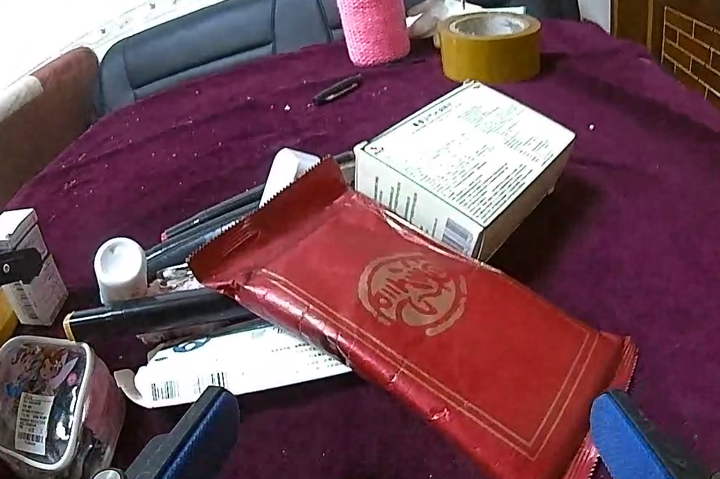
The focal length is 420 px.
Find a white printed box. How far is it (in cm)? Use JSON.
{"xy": [470, 163], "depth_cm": 18.9}
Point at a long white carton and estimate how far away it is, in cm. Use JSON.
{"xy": [256, 364], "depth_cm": 15.7}
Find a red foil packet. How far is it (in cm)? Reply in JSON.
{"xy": [422, 336], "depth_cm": 14.7}
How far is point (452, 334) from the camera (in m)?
0.148
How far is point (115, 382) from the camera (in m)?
0.155
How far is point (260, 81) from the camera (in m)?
0.514
